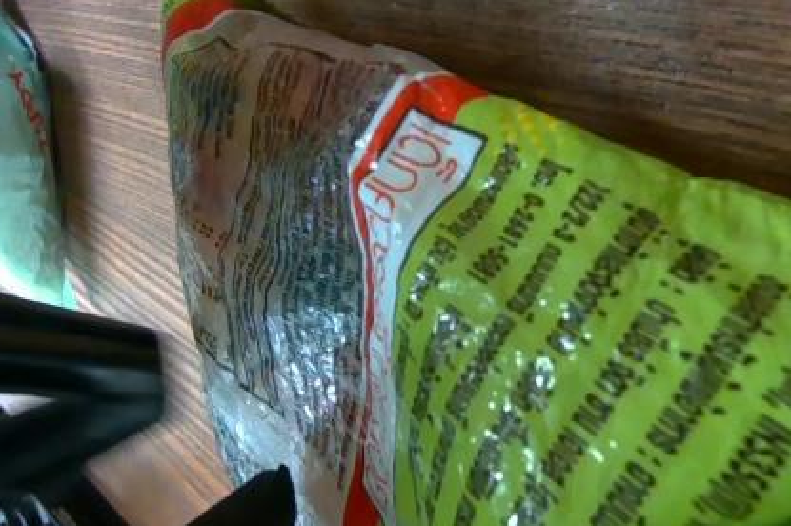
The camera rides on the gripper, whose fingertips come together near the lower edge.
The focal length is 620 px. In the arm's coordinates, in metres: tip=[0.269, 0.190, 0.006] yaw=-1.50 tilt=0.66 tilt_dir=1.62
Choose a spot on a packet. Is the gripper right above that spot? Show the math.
Packet: at (612, 387)
Where the gripper would land: (480, 501)
Gap right in the picture ≈ 0.022 m
Gap up in the picture ≈ 0.034 m
Picture right, in the arm's axes = (cos(yaw), sin(yaw)) = (cos(-1.50), sin(-1.50)) = (0.071, -0.997)
Picture up, in the arm's axes = (-sin(yaw), cos(yaw)) = (0.997, 0.071)
Move = gap right * picture right + gap up * picture up = 0.022 * (0.071, -0.997) + 0.034 * (0.997, 0.071) = (0.035, -0.020) m
New position = tip + move = (0.269, 0.190) + (0.035, -0.020) = (0.304, 0.170) m
Length of the move = sqrt(0.035^2 + (-0.020)^2) = 0.040 m
Lined up (within 0.02 m)? 0.040 >= 0.02, so no
